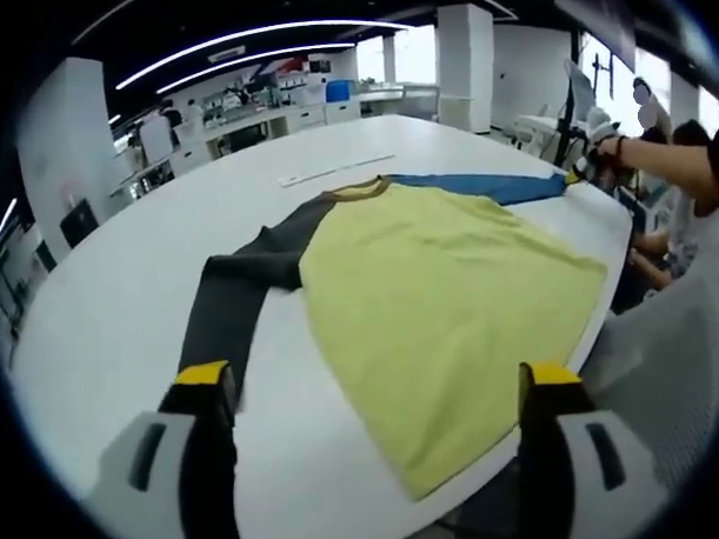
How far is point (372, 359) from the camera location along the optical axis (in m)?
0.205

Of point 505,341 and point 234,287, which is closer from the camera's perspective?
point 505,341

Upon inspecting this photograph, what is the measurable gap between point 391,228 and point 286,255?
14.5 centimetres

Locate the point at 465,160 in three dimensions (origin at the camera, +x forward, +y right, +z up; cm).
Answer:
(54.9, 26.7, 27.7)

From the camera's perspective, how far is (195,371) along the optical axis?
0.084 m

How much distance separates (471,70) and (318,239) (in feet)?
14.668

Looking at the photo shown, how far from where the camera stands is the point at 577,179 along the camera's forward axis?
0.353 meters

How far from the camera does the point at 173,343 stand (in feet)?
0.751

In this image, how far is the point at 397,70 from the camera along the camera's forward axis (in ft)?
15.534

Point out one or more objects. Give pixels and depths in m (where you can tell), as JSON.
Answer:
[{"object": "white worktop", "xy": [102, 328]}, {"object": "garment", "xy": [444, 315], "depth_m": 0.229}]

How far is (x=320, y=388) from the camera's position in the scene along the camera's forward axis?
19.1cm

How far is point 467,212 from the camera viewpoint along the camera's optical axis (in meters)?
0.356

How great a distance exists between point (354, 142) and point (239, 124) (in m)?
1.986

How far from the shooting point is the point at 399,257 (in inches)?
11.57

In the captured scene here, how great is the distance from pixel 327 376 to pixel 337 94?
2.743 m

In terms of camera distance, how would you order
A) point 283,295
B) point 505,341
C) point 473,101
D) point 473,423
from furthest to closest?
point 473,101, point 283,295, point 505,341, point 473,423

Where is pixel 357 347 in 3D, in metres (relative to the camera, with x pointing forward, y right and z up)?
(0.215, -0.003, -0.070)

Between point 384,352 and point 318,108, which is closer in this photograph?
point 384,352
